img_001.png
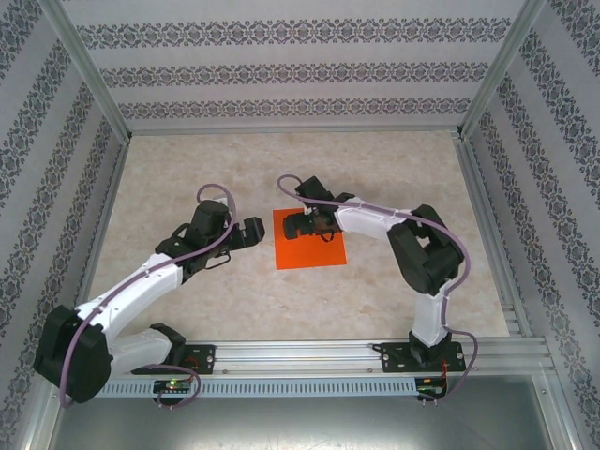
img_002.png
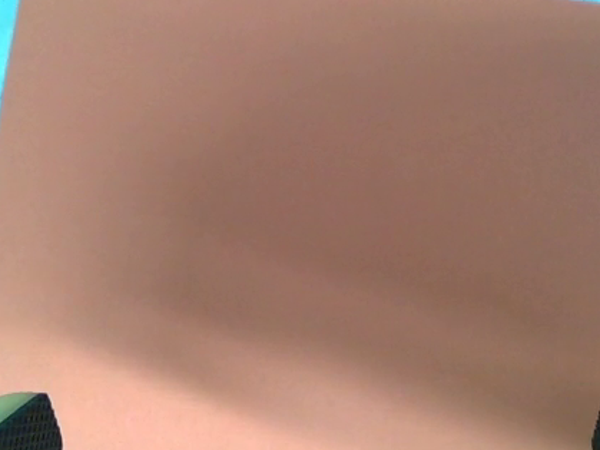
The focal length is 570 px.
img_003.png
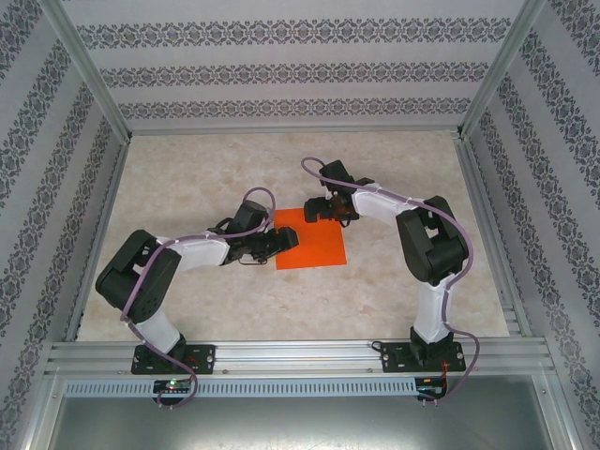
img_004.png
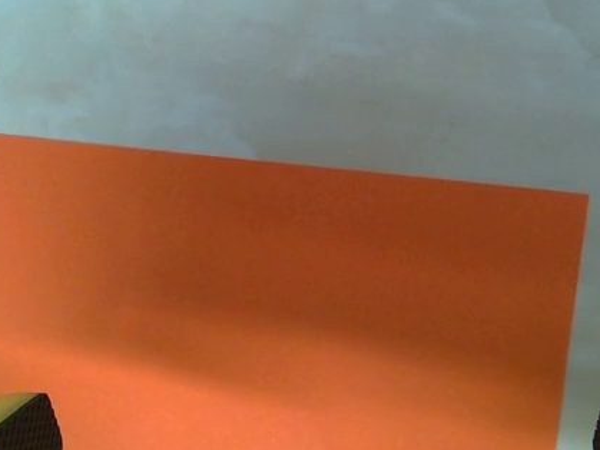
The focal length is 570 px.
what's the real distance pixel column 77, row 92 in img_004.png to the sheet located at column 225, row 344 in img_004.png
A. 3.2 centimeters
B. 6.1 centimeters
B. 6.1 centimeters
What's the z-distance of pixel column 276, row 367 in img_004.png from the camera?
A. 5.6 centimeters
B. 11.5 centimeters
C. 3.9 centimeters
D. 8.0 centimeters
B. 11.5 centimeters
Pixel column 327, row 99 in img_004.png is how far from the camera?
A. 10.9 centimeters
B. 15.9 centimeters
A. 10.9 centimeters
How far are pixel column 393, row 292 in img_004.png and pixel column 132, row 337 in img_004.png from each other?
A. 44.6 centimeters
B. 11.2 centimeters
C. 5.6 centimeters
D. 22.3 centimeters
C. 5.6 centimeters
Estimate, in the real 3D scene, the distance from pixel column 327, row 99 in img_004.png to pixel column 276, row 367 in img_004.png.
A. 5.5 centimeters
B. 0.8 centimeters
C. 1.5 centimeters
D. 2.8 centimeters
A. 5.5 centimeters
